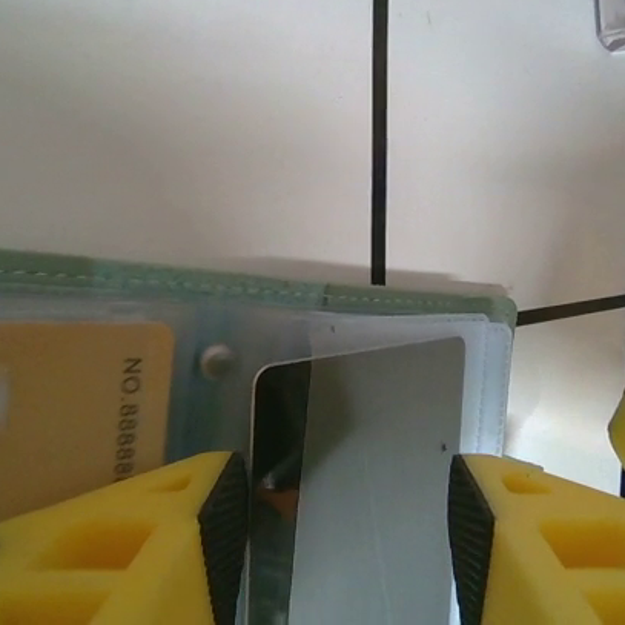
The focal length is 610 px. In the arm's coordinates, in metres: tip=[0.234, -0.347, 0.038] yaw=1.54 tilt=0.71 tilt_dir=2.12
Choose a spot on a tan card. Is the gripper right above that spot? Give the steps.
Tan card: at (5, 409)
Where the gripper would land: (271, 432)
Gap right in the picture ≈ -0.044 m
Gap up in the picture ≈ 0.015 m
Picture right, in the arm's axes = (cos(yaw), sin(yaw)) = (cos(1.54), sin(1.54)) = (0.031, 1.000)
Picture up, in the arm's axes = (-sin(yaw), cos(yaw)) = (-1.000, 0.031)
Move = gap right * picture right + gap up * picture up = -0.044 * (0.031, 1.000) + 0.015 * (-1.000, 0.031) = (-0.016, -0.044) m
Goal = tip + move = (0.234, -0.347) + (-0.016, -0.044) = (0.218, -0.391) m
Length of the move = sqrt((-0.016)^2 + (-0.044)^2) = 0.047 m
Lined up (within 0.02 m)? 0.047 >= 0.02, so no
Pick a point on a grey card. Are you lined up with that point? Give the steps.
Grey card: at (372, 486)
Where the gripper would land: (271, 432)
Gap right in the picture ≈ 0.025 m
Gap up in the picture ≈ -0.017 m
Picture right, in the arm's axes = (cos(yaw), sin(yaw)) = (cos(1.54), sin(1.54)) = (0.031, 1.000)
Picture up, in the arm's axes = (-sin(yaw), cos(yaw)) = (-1.000, 0.031)
Move = gap right * picture right + gap up * picture up = 0.025 * (0.031, 1.000) + (-0.017) * (-1.000, 0.031) = (0.018, 0.024) m
Goal = tip + move = (0.234, -0.347) + (0.018, 0.024) = (0.252, -0.323) m
Length of the move = sqrt(0.018^2 + 0.024^2) = 0.030 m
Lined up (within 0.02 m)? 0.030 >= 0.02, so no
